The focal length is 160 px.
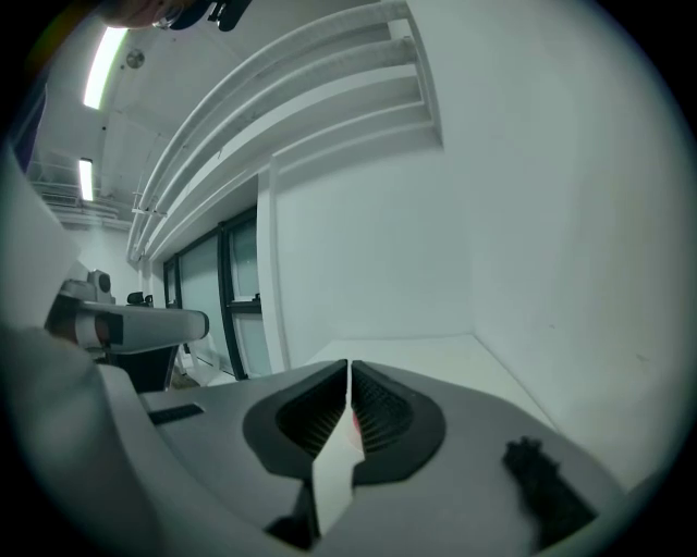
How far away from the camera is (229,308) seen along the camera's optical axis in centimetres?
137.0

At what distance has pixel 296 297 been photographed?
81.7 cm

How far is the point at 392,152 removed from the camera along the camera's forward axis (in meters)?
0.647

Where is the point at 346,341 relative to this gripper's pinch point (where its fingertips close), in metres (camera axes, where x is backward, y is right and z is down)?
(-0.581, -0.009, 0.223)

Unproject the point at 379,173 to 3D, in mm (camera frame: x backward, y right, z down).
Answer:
(-669, 132, -476)

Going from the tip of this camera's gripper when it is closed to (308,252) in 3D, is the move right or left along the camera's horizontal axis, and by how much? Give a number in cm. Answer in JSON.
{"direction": "left", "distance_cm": 19.9}

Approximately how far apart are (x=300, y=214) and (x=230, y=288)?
46.03 inches

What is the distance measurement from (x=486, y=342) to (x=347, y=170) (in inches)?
36.03

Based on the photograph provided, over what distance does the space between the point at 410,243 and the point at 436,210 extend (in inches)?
6.92

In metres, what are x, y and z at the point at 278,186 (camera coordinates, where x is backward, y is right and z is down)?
(-0.867, -0.434, -0.549)

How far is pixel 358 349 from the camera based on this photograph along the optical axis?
583 millimetres

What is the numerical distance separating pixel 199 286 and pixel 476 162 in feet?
8.751

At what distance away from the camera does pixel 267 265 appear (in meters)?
0.838

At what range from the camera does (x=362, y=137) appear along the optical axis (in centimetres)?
69.4

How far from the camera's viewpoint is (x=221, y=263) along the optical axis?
1371 millimetres

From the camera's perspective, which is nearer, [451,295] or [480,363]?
[480,363]

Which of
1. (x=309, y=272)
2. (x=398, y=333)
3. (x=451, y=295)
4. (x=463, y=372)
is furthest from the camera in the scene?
(x=309, y=272)

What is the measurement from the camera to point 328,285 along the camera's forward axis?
752 millimetres

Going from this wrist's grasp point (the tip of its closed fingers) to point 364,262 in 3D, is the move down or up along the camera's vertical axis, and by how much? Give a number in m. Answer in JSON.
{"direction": "up", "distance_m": 0.117}

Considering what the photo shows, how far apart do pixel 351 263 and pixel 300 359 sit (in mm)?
589

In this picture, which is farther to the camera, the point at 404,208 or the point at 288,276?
the point at 288,276

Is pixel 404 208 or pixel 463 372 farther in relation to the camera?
pixel 404 208

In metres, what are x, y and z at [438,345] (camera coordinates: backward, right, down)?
(-0.513, 0.308, 0.238)

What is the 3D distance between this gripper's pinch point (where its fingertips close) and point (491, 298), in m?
0.521

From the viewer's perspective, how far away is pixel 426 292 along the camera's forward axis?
24.10 inches

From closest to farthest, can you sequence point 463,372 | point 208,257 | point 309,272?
point 463,372
point 309,272
point 208,257

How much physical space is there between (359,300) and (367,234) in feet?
0.946
